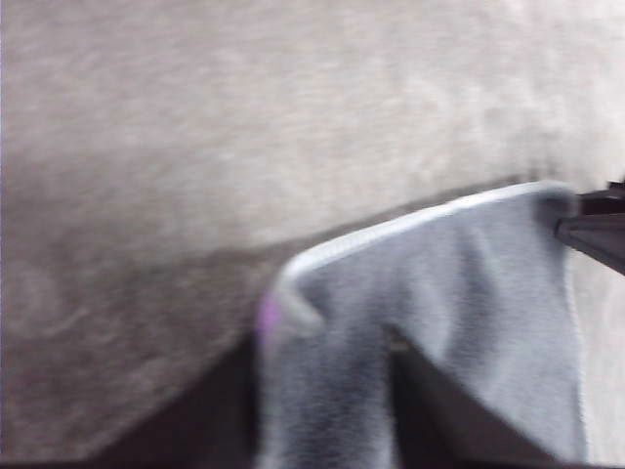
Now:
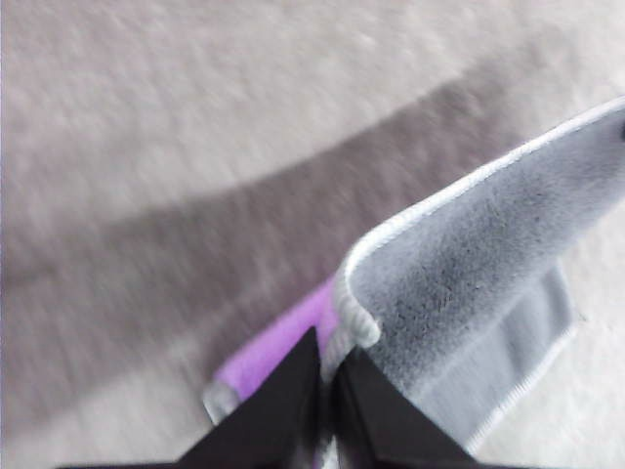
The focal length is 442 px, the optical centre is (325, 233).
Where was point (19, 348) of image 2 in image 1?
out of view
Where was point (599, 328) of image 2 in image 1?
out of view
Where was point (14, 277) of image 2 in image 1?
out of view
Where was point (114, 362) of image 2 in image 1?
out of view
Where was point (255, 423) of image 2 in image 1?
on the gripper
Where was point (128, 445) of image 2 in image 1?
out of view
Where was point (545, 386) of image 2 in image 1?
out of view
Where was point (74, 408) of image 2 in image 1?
out of view
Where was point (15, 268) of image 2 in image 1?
out of view
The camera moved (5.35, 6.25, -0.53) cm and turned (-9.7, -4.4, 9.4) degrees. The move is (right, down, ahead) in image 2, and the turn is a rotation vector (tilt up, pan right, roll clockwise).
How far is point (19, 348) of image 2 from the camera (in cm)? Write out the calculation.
Match in image 1: out of view, so can't triangulate
Depth ~ 12.0 cm
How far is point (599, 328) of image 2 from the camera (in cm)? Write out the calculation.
Match in image 1: out of view, so can't triangulate
Depth ~ 32.3 cm
